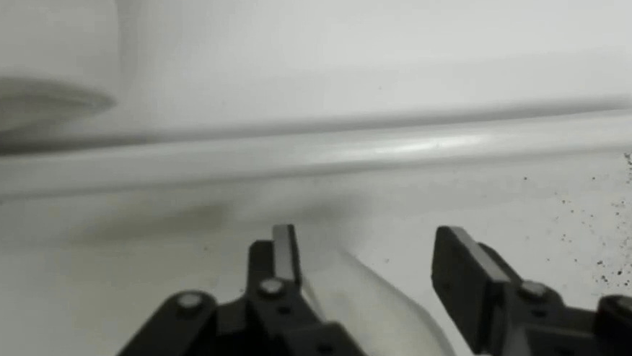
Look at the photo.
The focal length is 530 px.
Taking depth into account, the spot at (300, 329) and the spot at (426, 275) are 13 cm apart.
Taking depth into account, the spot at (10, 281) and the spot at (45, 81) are 8 cm apart.
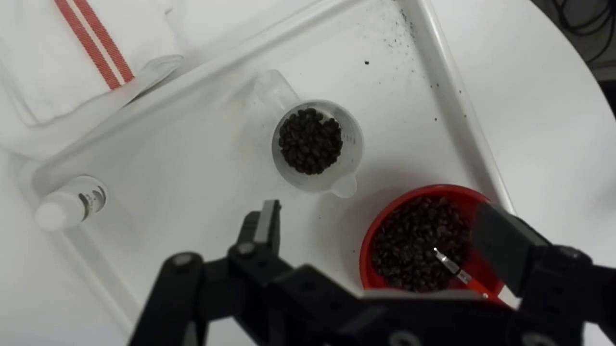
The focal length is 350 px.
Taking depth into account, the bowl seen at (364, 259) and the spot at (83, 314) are 33 cm apart.
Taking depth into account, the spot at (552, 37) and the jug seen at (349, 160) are 27 cm apart.
